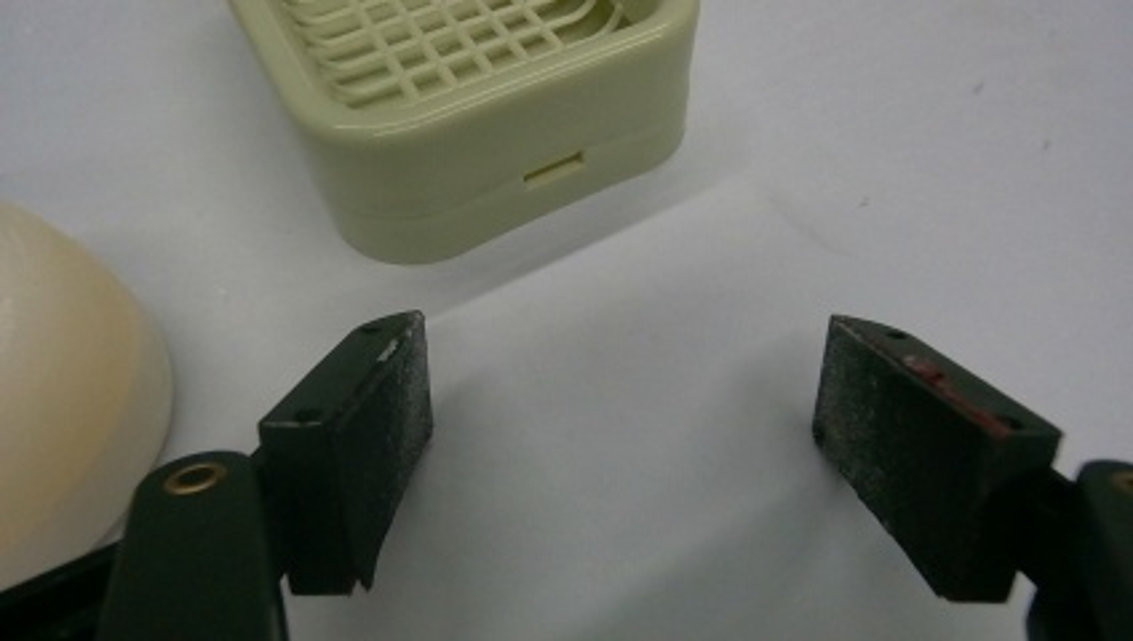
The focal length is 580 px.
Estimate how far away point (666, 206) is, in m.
0.128
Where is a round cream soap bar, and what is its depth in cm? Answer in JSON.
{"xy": [84, 361], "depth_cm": 8.0}
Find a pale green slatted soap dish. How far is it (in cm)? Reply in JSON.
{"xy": [476, 108], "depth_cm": 9.9}
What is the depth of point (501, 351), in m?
0.110
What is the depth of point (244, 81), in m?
0.149
